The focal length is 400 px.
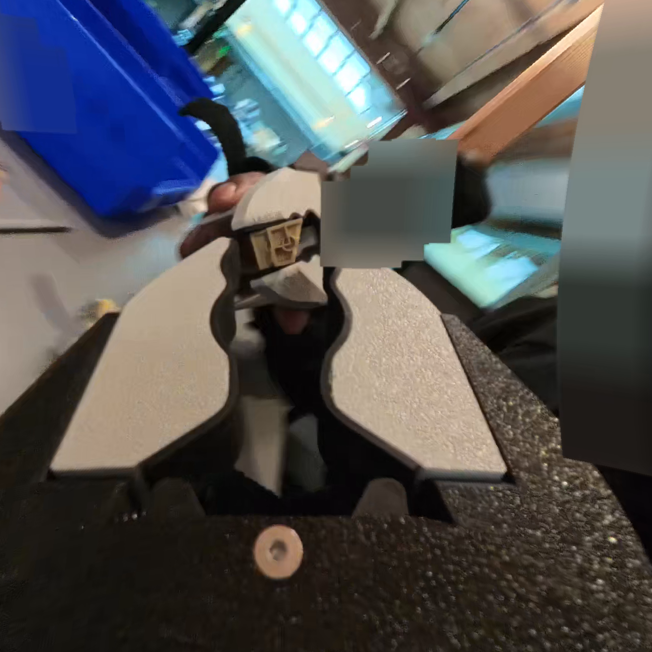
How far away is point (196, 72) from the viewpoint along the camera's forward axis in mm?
757

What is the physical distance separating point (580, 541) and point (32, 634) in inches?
2.63

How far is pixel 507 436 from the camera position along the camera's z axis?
74 millimetres

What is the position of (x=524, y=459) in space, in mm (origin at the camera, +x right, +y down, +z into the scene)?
(30, 20, 71)

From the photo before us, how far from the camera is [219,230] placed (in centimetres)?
21.8

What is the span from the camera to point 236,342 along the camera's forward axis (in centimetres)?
40.4

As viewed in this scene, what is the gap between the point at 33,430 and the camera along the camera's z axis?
6.5cm

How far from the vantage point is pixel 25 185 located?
25.5 cm

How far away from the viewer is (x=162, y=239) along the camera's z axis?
41.2 centimetres

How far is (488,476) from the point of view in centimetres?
6.8

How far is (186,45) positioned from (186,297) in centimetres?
162.0

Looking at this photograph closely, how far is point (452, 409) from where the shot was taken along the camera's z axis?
0.251ft

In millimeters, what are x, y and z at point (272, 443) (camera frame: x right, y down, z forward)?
(-45, 89, 331)

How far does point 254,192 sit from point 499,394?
0.403 feet

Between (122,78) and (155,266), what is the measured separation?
0.517 feet

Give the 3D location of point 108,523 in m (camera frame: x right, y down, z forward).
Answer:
(-0.030, 0.027, 0.057)
